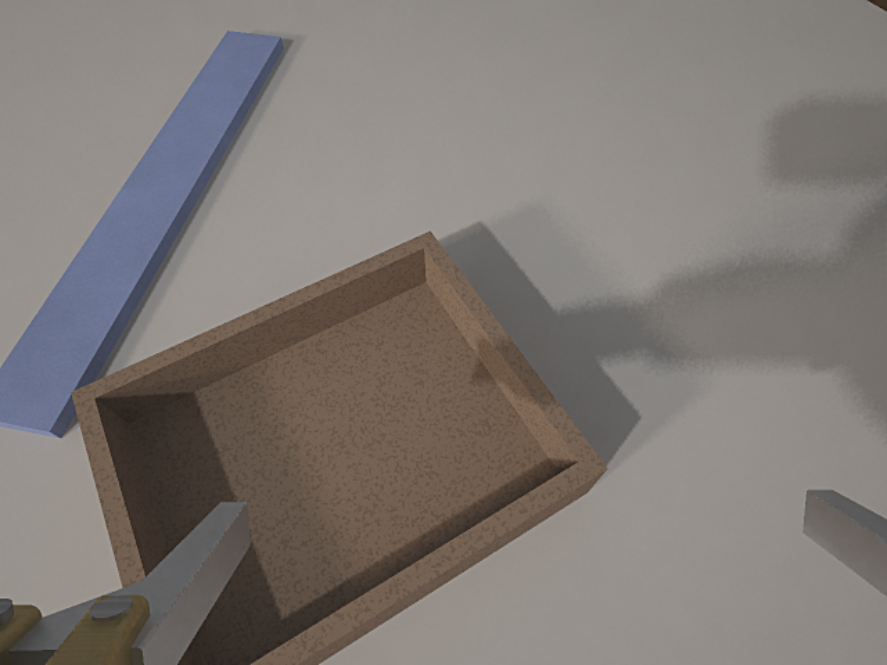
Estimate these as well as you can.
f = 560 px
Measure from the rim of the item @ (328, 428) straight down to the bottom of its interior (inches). ~0.8 inches.
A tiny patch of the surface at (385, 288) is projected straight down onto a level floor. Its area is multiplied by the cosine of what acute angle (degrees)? ~90 degrees.
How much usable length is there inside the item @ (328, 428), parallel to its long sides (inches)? ~4.6 inches.
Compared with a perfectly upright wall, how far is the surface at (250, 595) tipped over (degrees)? ~90 degrees.
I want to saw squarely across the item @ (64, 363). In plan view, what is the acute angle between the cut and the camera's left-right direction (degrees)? ~12 degrees.
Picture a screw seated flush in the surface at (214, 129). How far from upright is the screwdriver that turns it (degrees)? ~0 degrees.
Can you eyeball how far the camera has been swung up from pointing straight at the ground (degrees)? ~31 degrees.
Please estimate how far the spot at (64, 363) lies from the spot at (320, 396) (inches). ~3.8 inches.
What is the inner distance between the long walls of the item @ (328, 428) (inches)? ~3.6 inches.
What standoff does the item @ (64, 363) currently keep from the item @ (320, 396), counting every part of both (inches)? ~0.6 inches.
